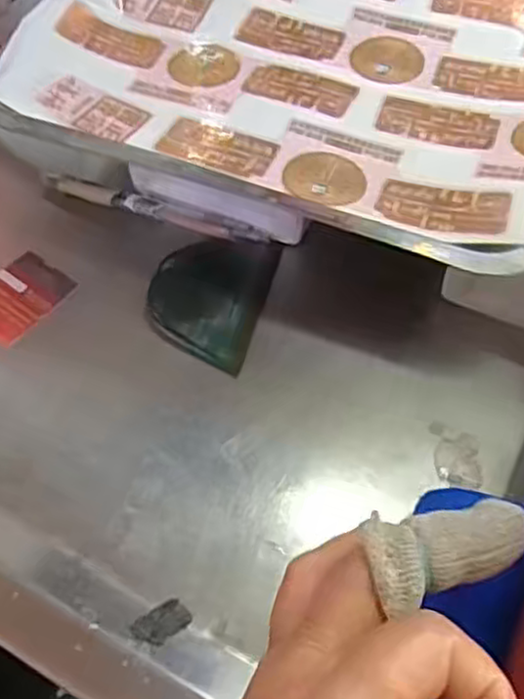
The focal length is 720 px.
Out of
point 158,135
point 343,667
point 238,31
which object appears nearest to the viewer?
point 343,667

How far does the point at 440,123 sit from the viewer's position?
0.379m

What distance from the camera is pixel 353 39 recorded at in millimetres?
417

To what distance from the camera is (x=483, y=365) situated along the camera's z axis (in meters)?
0.357

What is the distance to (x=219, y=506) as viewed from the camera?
318mm

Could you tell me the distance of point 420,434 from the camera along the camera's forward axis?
1.108 ft

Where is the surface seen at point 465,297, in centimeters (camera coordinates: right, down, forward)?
(10.1, -2.6, 36.4)

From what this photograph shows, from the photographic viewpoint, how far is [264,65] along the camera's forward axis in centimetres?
40.6

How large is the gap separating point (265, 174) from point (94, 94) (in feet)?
0.365

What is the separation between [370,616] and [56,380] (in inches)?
8.28

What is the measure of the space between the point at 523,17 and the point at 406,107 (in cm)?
9.7

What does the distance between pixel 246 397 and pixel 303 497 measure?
0.188 ft

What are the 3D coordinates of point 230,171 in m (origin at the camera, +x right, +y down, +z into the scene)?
(-0.016, -0.088, 0.361)

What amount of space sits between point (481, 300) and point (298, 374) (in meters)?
0.097

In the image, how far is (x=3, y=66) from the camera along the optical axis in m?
0.391

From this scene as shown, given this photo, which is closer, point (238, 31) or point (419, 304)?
point (419, 304)

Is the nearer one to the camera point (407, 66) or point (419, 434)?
point (419, 434)

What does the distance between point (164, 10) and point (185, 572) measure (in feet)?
1.073

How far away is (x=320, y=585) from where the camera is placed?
0.718 feet

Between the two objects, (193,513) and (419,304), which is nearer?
(193,513)

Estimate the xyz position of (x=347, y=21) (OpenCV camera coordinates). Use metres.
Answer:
(0.049, -0.189, 0.423)

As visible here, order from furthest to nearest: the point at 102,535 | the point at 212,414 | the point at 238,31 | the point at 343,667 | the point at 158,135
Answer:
the point at 238,31 > the point at 158,135 > the point at 212,414 > the point at 102,535 > the point at 343,667

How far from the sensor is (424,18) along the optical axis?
1.383 feet
